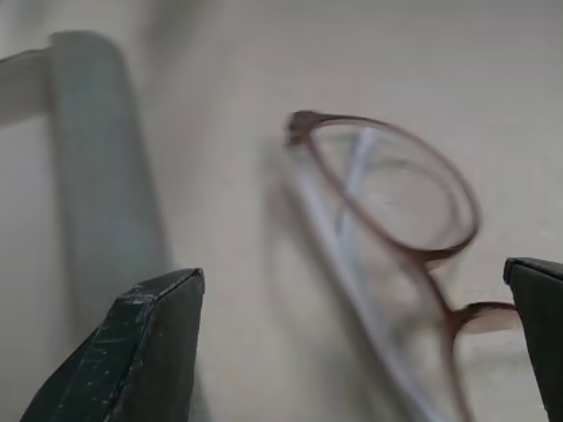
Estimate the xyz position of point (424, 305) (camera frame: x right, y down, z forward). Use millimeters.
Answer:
(38, 25, 140)

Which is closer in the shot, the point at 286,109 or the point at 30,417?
the point at 30,417

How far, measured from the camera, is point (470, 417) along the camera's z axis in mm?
126

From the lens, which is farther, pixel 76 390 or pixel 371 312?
pixel 371 312

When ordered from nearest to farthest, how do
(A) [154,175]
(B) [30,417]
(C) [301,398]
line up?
(B) [30,417] < (C) [301,398] < (A) [154,175]

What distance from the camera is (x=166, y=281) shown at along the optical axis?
3.70 inches

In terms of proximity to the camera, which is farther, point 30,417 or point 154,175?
point 154,175

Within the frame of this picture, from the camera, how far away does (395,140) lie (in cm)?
16.4

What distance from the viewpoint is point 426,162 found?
0.525 feet

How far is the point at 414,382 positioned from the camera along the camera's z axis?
0.131m

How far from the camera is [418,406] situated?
0.420ft

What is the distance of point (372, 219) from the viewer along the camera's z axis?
0.504 feet

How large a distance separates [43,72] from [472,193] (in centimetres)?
14.4

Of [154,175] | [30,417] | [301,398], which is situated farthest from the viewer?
[154,175]

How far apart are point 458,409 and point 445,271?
0.036 meters

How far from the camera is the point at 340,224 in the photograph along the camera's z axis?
154mm

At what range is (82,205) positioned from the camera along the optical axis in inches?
5.39

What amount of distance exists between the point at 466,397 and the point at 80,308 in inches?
3.76

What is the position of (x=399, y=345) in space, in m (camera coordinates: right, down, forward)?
(0.031, 0.035, 0.136)

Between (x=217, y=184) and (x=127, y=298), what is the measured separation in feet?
0.293

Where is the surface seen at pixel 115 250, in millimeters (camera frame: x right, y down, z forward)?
(-40, 10, 131)

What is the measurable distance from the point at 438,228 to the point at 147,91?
109mm

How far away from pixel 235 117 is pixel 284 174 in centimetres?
2.8
